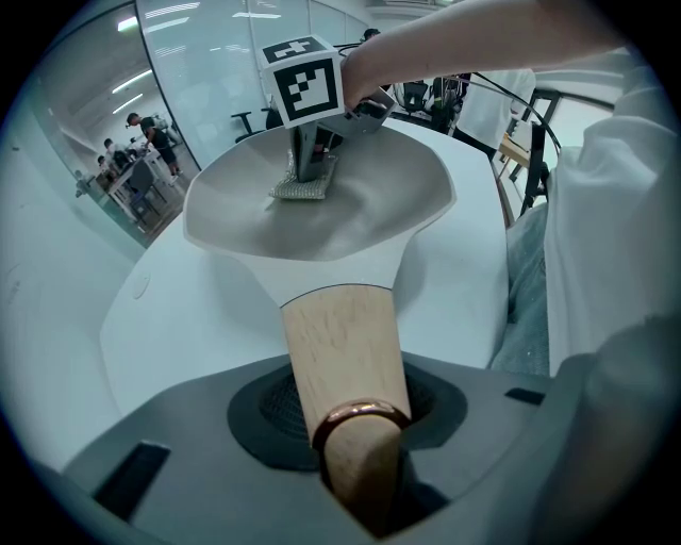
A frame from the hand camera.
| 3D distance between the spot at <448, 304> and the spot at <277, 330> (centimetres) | 19.8 |
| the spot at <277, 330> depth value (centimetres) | 15.6 |
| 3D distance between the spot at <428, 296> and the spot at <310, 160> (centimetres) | 23.4 |
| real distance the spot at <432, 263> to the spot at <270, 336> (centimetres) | 21.5 |
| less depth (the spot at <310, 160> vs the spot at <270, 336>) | spot at <270, 336> |
